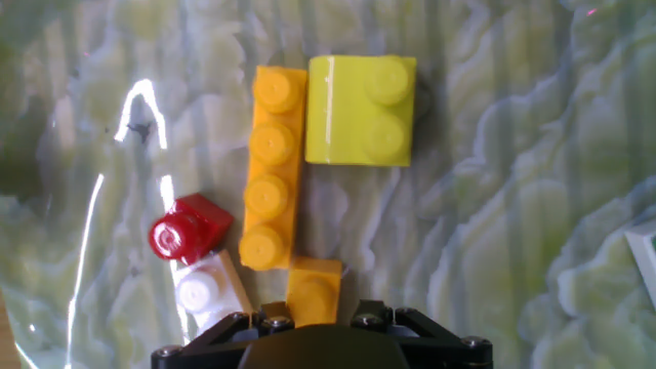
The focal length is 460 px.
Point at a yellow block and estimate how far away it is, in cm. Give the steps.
Pixel: (279, 88)
Edge pixels: (264, 268), (282, 68)
Size in pixels = √((282 - 264)² + (268 - 68)²) = 201 px
Actual size ≈ 11.6 cm
Depth = focal length · actual size / size in pixels = 460 · 11.6 / 201 = 26.5 cm
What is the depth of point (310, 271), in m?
0.274
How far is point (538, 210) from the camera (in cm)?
29.9
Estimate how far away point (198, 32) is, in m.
0.303
